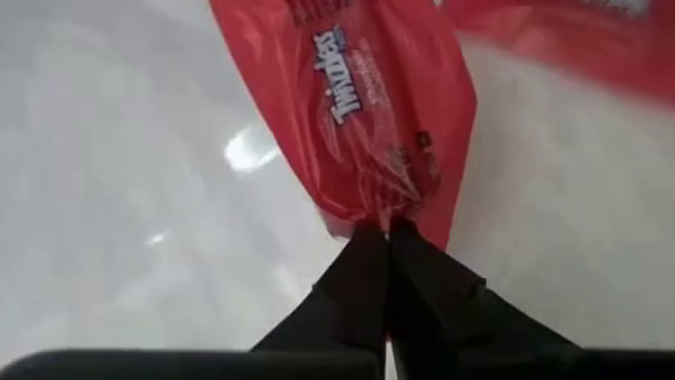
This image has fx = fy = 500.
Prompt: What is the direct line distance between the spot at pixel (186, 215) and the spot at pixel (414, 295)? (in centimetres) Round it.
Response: 12cm

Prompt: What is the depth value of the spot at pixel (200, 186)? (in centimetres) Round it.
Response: 18cm

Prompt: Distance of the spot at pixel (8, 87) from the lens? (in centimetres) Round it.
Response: 22cm

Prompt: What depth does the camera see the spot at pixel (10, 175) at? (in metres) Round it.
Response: 0.21m

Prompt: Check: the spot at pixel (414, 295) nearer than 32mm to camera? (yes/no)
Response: no

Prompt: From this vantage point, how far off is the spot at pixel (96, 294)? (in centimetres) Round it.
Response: 18cm

